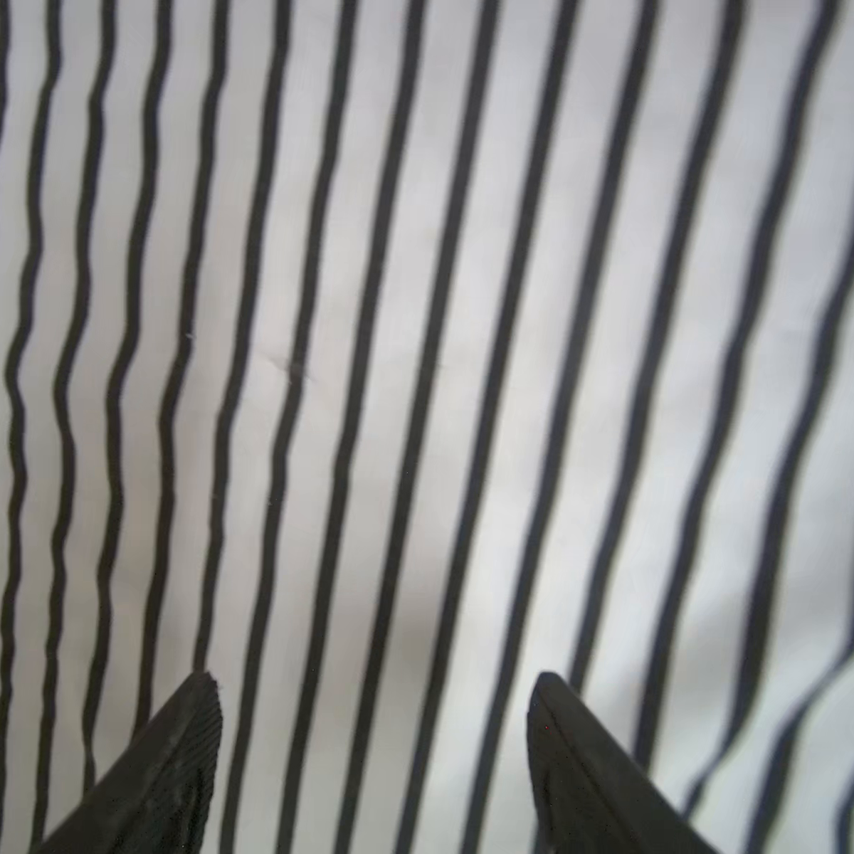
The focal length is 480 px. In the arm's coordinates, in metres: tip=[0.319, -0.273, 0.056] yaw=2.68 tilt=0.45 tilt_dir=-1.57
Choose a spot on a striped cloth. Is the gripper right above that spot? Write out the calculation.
Striped cloth: at (362, 333)
Going straight down, the gripper lands at: (406, 600)
Gap right in the picture ~ -0.012 m
Gap up in the picture ~ 0.071 m
Picture right, in the arm's axes = (cos(yaw), sin(yaw)) = (cos(2.68), sin(2.68)) = (-0.895, 0.445)
Picture up, in the arm's axes = (-sin(yaw), cos(yaw)) = (-0.445, -0.895)
Move = gap right * picture right + gap up * picture up = -0.012 * (-0.895, 0.445) + 0.071 * (-0.445, -0.895) = (-0.021, -0.069) m
Goal = tip + move = (0.319, -0.273) + (-0.021, -0.069) = (0.298, -0.342) m
Distance to move = sqrt((-0.021)**2 + (-0.069)**2) = 0.072 m
Lined up (within 0.02 m)? 0.072 >= 0.02, so no
